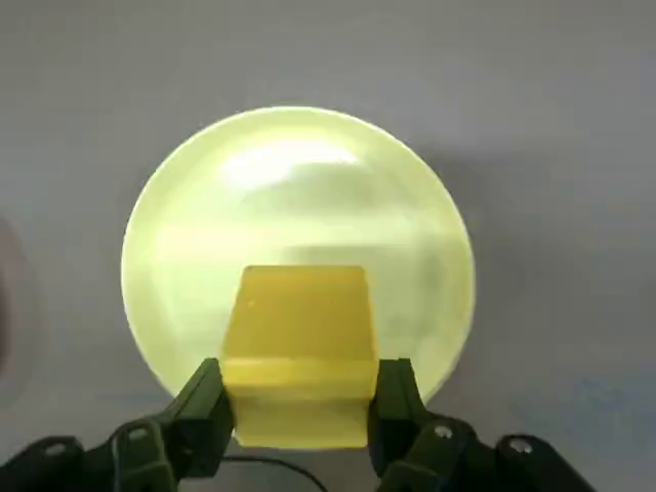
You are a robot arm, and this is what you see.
(1) will need to grip the yellow cube at (298, 328), how wide is it
Report lengths in cm. Number only.
Solution: 4.6
(2) What's your best estimate of how long the yellow cube at (298, 328) is? Report lengths in cm. Number only.
Solution: 6.5
(3) Is the yellow plate at (298, 185) or the yellow cube at (298, 328) the nearer one?
Solution: yellow cube
